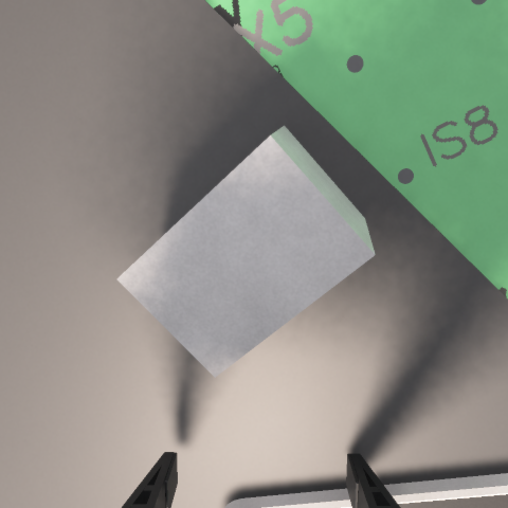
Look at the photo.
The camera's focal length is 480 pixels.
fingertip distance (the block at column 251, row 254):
9.0 centimetres
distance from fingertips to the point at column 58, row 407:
7.6 centimetres
